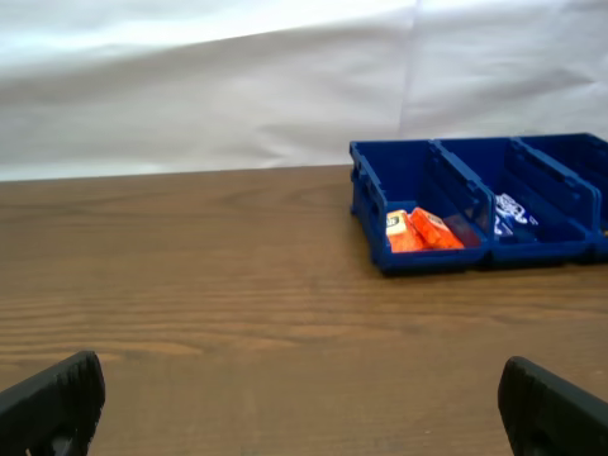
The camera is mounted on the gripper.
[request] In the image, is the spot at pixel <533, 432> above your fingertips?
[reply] No.
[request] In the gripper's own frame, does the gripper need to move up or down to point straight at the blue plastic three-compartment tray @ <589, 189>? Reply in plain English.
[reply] To aim directly at the blue plastic three-compartment tray @ <589, 189>, the end effector must shift, in its own frame, down.
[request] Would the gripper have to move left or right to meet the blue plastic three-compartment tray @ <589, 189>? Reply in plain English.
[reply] To reach the blue plastic three-compartment tray @ <589, 189>, the hand has to go right.
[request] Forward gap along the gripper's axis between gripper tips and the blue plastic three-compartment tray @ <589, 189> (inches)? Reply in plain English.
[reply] The approach-axis offset between the TCP and the blue plastic three-compartment tray @ <589, 189> is 11.4in.
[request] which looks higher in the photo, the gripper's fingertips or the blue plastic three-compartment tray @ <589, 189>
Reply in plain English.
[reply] In the photo, the blue plastic three-compartment tray @ <589, 189> appears higher than the gripper's fingertips.
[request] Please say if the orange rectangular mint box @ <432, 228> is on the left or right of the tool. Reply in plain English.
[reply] Aligning the TCP with the orange rectangular mint box @ <432, 228> requires a shift to the right.
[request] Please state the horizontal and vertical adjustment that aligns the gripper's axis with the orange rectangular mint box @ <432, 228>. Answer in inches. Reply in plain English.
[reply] Aligning the claw with the orange rectangular mint box @ <432, 228> in gripper coordinates takes 4.5in right and 3.9in down.
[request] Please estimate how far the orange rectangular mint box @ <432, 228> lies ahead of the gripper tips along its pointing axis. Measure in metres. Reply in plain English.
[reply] In the pointing direction, the distance still to close between the jaws and the orange rectangular mint box @ <432, 228> is 0.287m.
